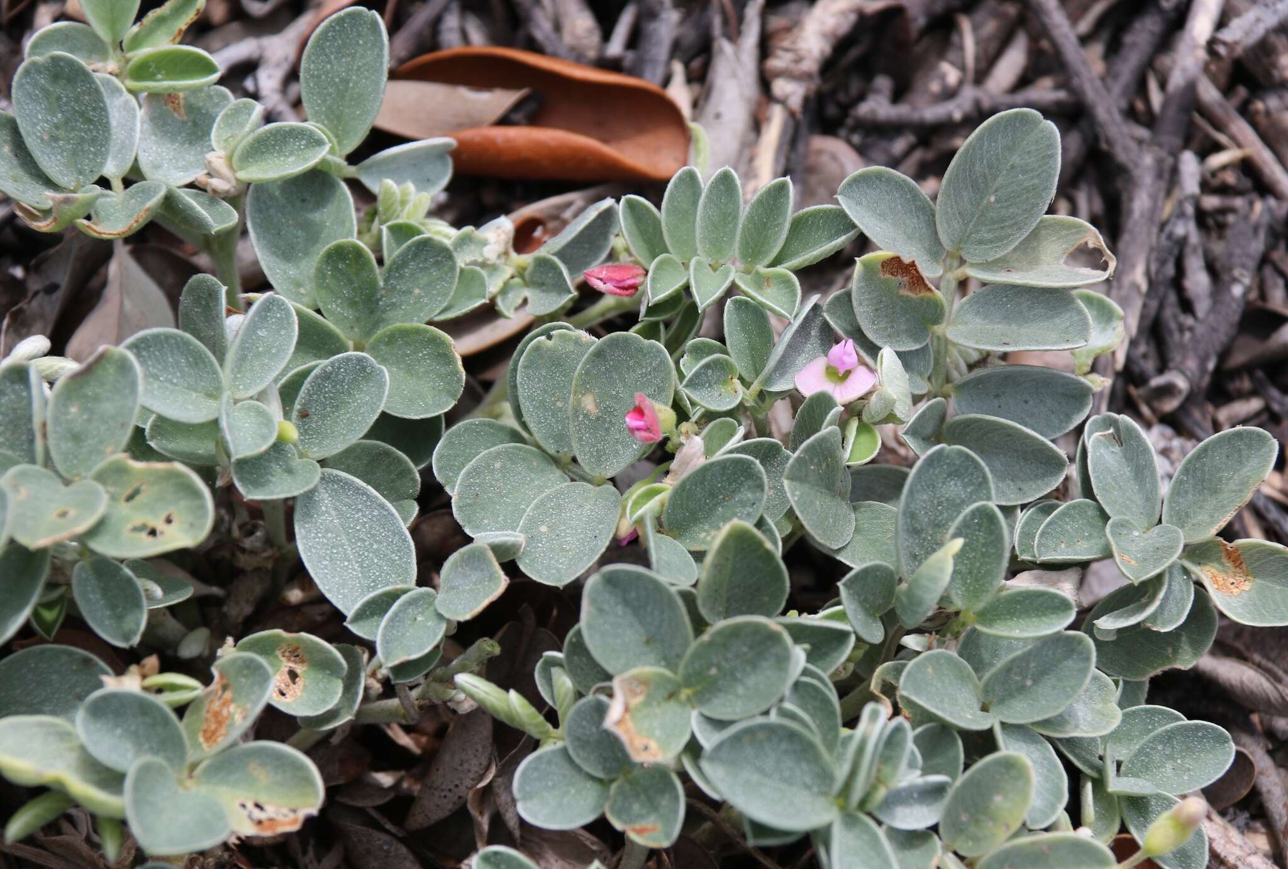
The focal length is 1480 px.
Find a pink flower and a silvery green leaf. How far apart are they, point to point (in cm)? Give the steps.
Pink flower: at (838, 375), depth ≈ 22.4 cm
Silvery green leaf: at (999, 184), depth ≈ 22.3 cm
Difference in the image plane ≈ 3.7 cm
Depth difference = 22.4 - 22.3 = 0.1 cm
Straight-line distance = √(difference in the image plane² + depth difference²) = √(3.7² + 0.1²) = 3.7 cm
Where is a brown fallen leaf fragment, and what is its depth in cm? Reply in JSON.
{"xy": [561, 119], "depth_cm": 29.7}
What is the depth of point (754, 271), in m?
0.237
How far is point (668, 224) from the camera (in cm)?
23.7
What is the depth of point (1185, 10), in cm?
32.4
